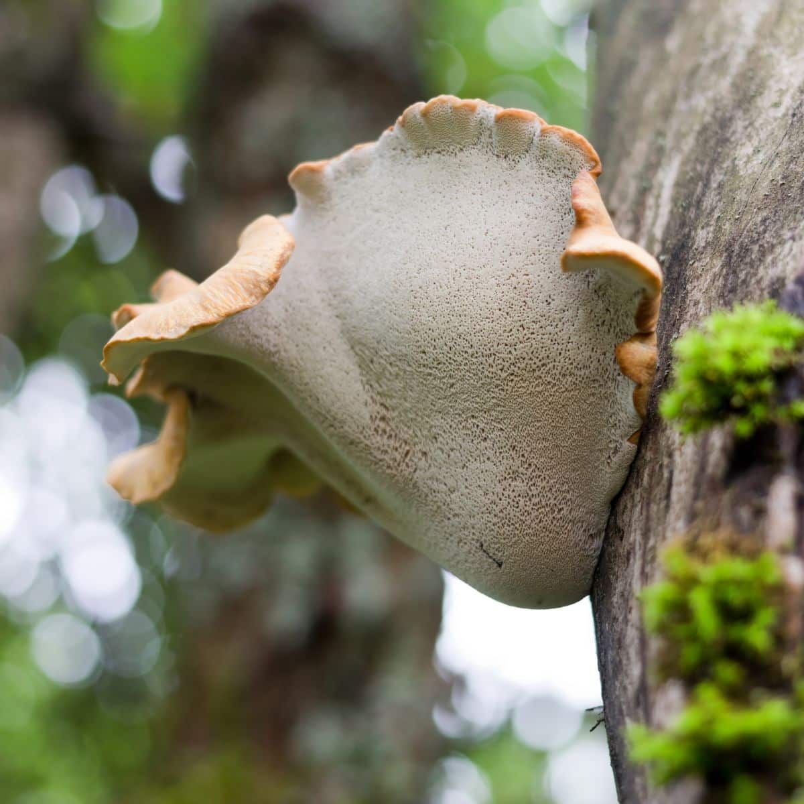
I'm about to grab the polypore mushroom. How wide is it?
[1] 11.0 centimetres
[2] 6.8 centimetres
[1] 11.0 centimetres
